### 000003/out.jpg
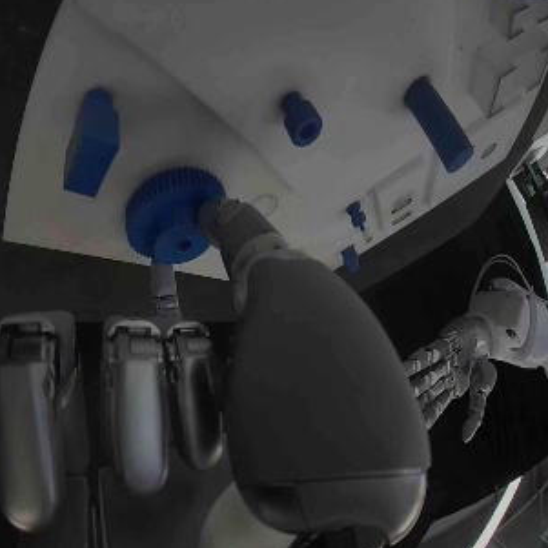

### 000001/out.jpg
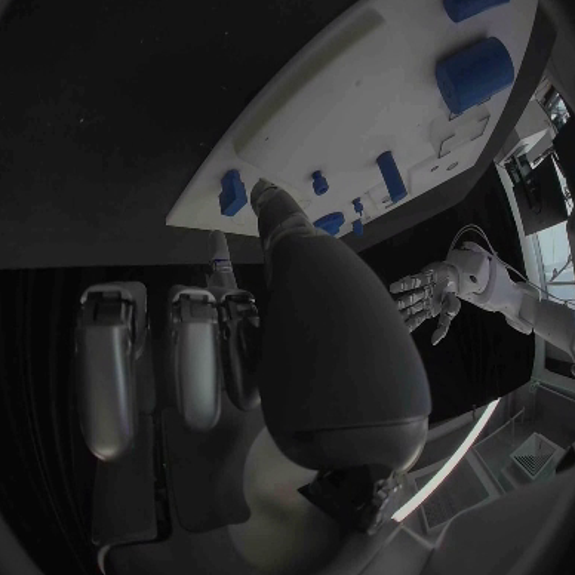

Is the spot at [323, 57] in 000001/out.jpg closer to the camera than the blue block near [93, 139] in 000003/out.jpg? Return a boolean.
False
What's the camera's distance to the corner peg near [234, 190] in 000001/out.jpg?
5.5 inches
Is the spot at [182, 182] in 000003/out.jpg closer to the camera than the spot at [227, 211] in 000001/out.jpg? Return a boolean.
True
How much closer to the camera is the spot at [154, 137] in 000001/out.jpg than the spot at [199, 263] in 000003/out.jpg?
4.1 inches
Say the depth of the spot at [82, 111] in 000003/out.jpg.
2.2 inches
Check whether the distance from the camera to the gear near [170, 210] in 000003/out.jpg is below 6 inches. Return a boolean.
True
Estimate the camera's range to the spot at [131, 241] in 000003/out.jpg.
4.6 inches
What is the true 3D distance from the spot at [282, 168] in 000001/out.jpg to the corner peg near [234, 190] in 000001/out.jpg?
1.6 inches
